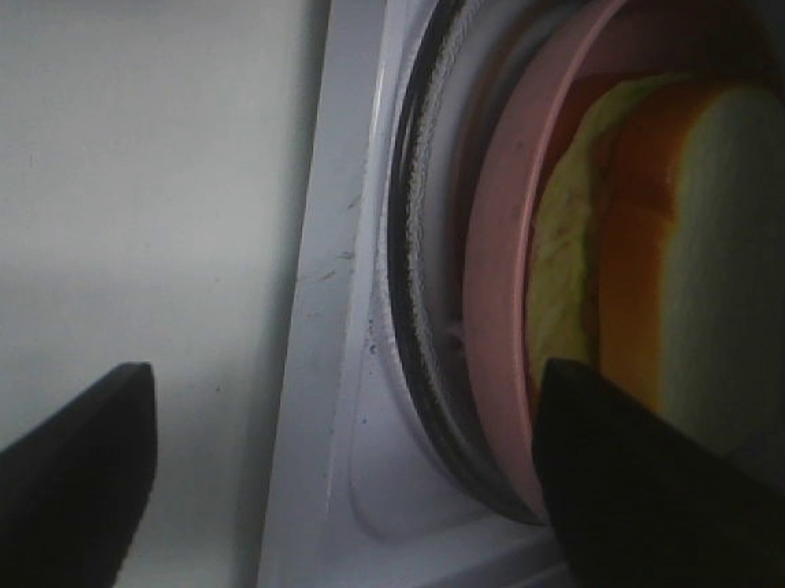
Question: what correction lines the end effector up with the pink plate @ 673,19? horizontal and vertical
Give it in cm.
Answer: Roughly 12.2 centimetres to the right and 5.6 centimetres up.

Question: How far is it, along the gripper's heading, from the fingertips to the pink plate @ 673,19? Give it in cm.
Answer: Estimated 16.0 centimetres.

